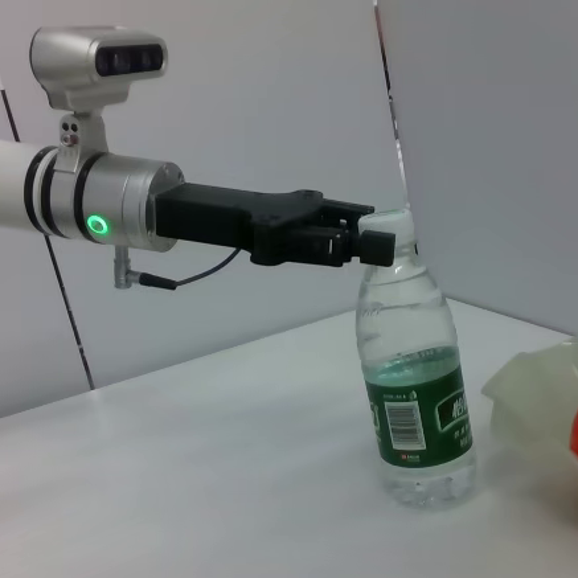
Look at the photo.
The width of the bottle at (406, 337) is 5.7 cm.
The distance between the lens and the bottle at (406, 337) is 45.9 cm.
